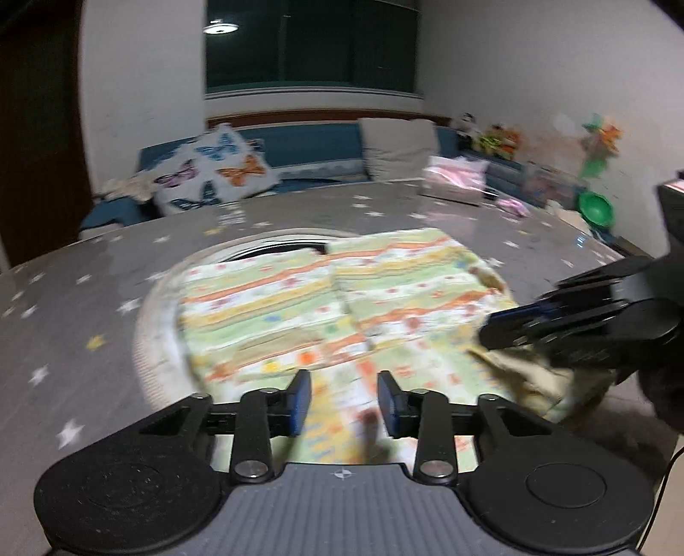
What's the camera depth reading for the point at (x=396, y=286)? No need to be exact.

~32 cm.

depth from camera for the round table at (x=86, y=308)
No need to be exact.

~27 cm.

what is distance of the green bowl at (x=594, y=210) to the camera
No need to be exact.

~142 cm.

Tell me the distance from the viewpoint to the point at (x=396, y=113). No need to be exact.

~241 cm.

